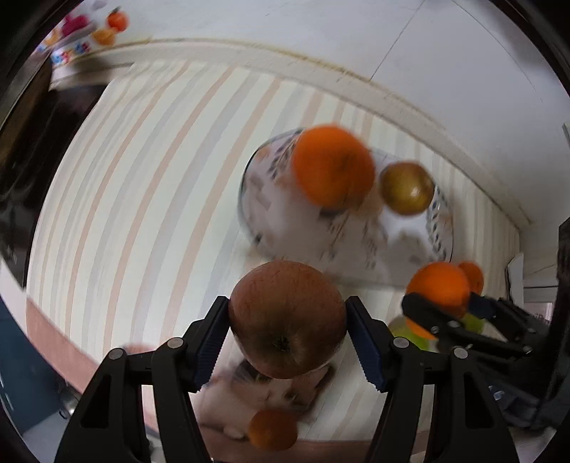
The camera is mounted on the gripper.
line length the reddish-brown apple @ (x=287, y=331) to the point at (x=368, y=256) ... 6.9 inches.
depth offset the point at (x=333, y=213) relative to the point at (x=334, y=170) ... 2.5 inches.
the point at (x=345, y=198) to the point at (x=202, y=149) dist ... 6.8 inches.
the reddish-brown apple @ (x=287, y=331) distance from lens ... 3.3 inches.
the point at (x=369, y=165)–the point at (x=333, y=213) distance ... 2.9 inches.
